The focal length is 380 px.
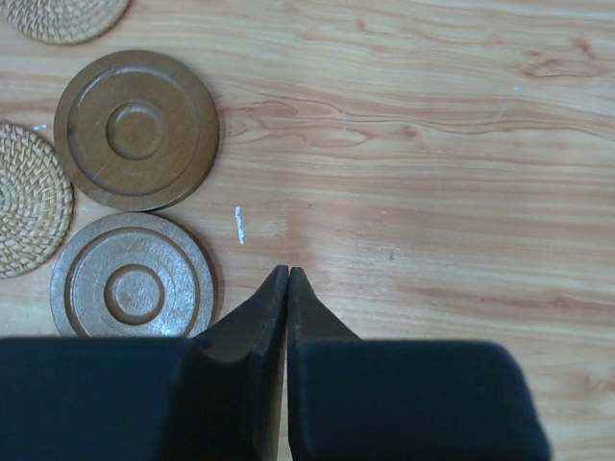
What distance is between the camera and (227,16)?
26.1 cm

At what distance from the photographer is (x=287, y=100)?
0.856 feet

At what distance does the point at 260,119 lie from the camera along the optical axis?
260mm

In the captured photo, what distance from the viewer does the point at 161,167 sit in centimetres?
25.0

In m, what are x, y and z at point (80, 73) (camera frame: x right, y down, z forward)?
(-0.153, -0.105, 0.252)

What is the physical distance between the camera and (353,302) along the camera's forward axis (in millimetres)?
259

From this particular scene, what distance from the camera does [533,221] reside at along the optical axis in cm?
26.2

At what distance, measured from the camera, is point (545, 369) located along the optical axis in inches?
10.22

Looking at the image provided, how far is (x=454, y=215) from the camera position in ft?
0.855

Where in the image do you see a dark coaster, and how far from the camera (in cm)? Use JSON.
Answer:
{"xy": [133, 280], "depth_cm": 25.7}

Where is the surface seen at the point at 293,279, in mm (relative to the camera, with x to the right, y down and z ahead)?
(-4, 18, 126)

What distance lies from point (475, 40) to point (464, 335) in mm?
209

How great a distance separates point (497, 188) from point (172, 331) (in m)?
0.247

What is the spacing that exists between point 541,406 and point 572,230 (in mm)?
126
